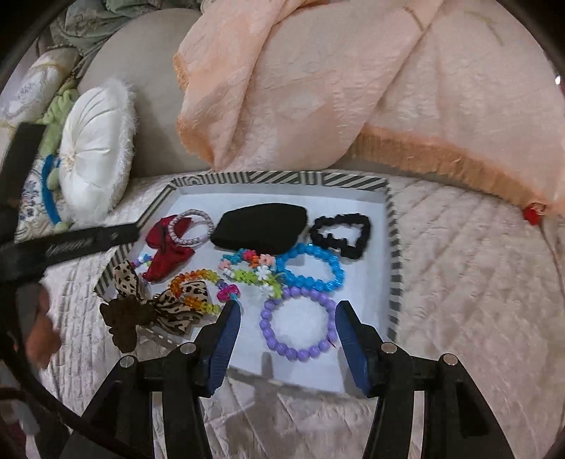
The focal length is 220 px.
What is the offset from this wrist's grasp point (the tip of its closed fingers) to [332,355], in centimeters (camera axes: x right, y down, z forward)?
(3.8, 4.8, 2.8)

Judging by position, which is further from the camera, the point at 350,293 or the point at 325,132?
the point at 325,132

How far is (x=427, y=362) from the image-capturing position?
6.5 cm

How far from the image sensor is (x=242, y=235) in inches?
8.92

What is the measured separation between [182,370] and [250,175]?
0.265 metres

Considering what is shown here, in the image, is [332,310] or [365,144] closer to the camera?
[332,310]

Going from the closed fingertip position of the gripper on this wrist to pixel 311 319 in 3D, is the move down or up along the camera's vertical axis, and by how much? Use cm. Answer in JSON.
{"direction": "down", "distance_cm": 2.2}

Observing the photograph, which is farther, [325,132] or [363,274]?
[325,132]

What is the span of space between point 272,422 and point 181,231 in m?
0.247

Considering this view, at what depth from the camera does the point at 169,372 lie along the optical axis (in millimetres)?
60

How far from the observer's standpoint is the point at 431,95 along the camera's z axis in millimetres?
174

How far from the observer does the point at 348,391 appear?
137 mm

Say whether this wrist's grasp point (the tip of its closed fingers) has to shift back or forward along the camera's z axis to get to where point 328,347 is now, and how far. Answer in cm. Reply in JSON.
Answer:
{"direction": "forward", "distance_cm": 3.0}

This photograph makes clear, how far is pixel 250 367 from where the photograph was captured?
0.531 ft

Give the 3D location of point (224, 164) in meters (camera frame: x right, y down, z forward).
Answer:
(-0.110, -0.157, 0.366)

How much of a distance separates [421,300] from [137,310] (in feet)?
0.879

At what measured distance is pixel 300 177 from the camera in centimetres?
26.4

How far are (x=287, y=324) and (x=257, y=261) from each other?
7.0 centimetres

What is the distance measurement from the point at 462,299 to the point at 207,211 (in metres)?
0.338

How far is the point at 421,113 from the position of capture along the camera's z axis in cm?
19.5

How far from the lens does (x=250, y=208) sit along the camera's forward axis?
0.776ft

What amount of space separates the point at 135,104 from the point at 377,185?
54.8 cm

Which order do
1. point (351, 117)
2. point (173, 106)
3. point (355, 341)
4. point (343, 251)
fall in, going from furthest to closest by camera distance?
point (173, 106)
point (351, 117)
point (343, 251)
point (355, 341)

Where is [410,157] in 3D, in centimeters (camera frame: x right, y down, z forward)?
(17.4, -12.9, 24.5)

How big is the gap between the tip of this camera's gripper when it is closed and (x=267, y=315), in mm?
59

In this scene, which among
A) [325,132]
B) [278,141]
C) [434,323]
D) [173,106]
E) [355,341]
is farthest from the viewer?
[173,106]

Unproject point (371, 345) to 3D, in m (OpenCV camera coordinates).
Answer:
(0.035, 0.039, 0.078)
